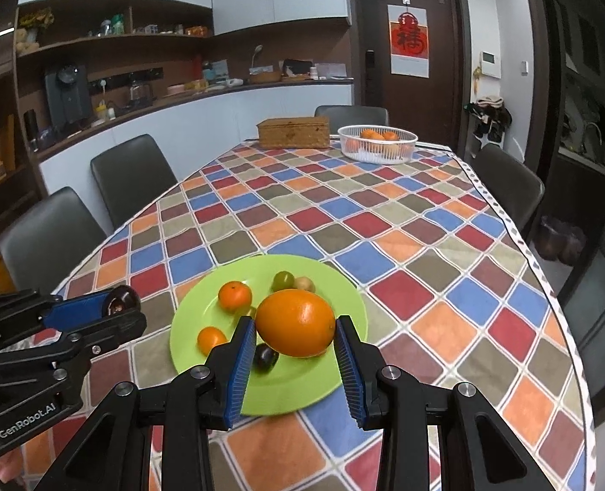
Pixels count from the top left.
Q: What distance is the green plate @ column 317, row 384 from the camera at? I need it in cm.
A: 21.3
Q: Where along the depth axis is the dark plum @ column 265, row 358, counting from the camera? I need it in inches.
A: 9.1
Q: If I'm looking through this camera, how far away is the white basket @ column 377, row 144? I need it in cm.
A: 70.4
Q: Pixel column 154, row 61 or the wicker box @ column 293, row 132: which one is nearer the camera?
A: wicker box @ column 293, row 132
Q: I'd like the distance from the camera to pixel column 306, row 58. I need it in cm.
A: 172.1
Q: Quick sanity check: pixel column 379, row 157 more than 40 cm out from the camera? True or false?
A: True.
